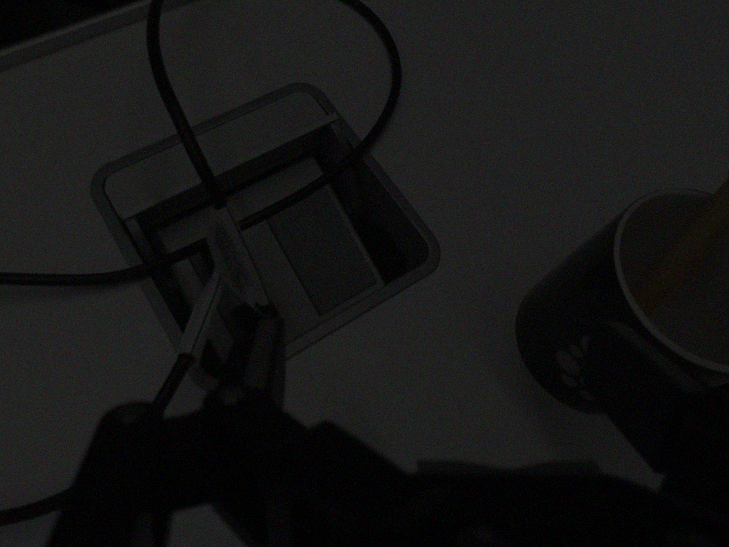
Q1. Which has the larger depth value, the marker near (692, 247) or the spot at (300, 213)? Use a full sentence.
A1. As for the marker near (692, 247) and the spot at (300, 213), the farther away is the spot at (300, 213).

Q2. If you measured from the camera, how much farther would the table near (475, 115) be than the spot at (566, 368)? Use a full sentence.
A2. Relative to the spot at (566, 368), the table near (475, 115) is further back by 4 inches.

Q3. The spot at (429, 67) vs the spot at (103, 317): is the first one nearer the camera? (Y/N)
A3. N

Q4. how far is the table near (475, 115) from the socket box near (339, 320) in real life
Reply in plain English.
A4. Straight-line distance, the socket box near (339, 320) to the table near (475, 115): 7 inches.

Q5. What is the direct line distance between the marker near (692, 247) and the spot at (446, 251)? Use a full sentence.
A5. Between the marker near (692, 247) and the spot at (446, 251), the distance is 5 inches.

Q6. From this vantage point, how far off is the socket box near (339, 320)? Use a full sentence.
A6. The distance between the lens and the socket box near (339, 320) is 13 inches.

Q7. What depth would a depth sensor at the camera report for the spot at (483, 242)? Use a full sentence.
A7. The spot at (483, 242) appears at a camera distance of 14 inches.

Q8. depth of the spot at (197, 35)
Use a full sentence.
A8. The z-distance from the camera to the spot at (197, 35) is 15 inches.

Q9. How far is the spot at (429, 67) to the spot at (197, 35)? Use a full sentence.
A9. Taking depth into account, the spot at (429, 67) and the spot at (197, 35) are 7 inches apart.

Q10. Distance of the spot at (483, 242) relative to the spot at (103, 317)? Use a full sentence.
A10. Measured in 3D, the distance from the spot at (103, 317) to the spot at (483, 242) is 9 inches.

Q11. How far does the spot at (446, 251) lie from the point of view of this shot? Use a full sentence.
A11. The camera's distance to the spot at (446, 251) comes out to 14 inches.

